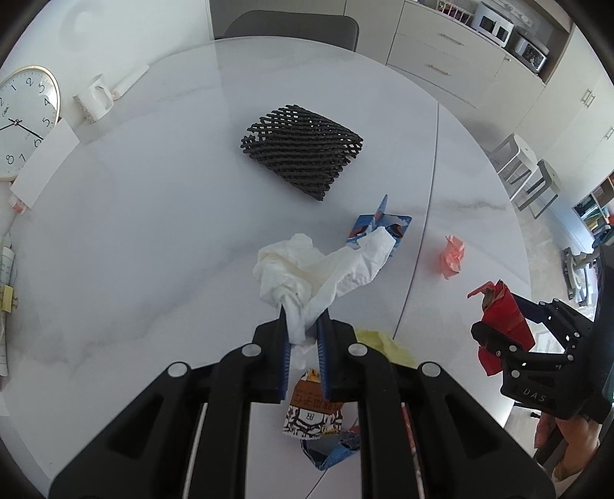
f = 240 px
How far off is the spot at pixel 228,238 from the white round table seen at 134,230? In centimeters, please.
Looks like 12.6 centimeters.
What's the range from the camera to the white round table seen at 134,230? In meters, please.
Looks like 0.232 meters.
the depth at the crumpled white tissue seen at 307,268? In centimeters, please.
The depth is 12.2 centimeters.
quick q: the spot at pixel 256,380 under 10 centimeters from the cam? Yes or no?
Yes
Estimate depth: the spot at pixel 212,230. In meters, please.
0.238 meters, roughly.
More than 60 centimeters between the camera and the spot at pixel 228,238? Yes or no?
No
